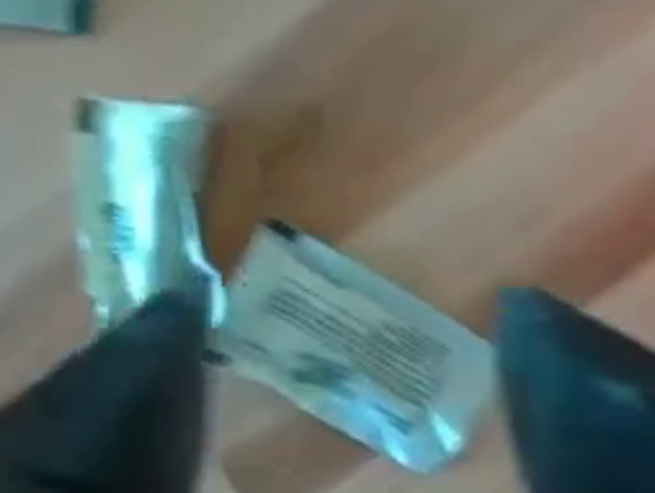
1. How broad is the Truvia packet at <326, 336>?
1.3 inches
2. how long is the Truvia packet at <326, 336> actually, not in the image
2.4 inches
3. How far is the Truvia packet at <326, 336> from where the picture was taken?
7.0 inches
